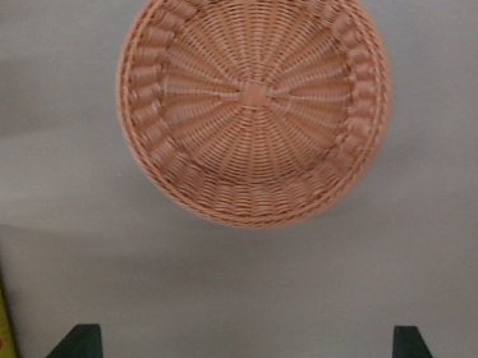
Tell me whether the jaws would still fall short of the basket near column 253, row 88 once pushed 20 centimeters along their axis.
yes

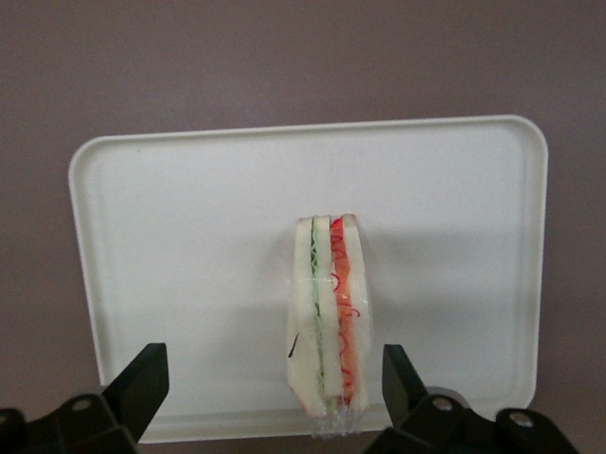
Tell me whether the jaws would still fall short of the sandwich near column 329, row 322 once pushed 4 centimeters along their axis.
yes

